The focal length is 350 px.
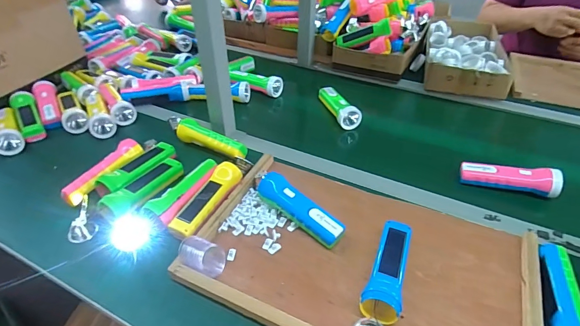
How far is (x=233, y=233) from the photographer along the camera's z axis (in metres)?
0.559

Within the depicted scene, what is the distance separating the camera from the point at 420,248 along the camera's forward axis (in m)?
0.540

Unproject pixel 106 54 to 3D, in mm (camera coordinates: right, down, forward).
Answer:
(-555, -329, 1047)

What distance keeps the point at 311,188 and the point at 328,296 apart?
21.9cm

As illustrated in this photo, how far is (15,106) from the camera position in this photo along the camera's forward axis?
80.7 cm

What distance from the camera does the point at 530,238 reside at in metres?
0.533

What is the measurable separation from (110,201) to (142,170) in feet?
0.285

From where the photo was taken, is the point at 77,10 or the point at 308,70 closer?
the point at 308,70

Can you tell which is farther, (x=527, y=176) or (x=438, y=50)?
(x=438, y=50)

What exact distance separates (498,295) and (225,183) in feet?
1.461

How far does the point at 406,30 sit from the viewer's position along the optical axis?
0.974 m

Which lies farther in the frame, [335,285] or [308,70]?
[308,70]

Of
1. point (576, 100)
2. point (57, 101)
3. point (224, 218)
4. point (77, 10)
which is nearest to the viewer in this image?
point (224, 218)

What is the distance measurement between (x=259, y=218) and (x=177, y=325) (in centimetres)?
20.0

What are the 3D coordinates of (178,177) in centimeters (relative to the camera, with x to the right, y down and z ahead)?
(-21.0, 2.7, 65.0)

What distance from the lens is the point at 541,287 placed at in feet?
1.529

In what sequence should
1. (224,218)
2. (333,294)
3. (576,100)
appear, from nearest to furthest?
(333,294), (224,218), (576,100)

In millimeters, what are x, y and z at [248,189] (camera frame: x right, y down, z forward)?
(-75, 48, 621)

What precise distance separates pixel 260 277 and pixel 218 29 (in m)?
0.446

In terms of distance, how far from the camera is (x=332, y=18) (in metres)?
1.032

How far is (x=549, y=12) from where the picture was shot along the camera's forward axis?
100.3 centimetres

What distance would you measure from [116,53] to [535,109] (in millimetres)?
1178

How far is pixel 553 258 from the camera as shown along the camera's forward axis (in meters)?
0.484
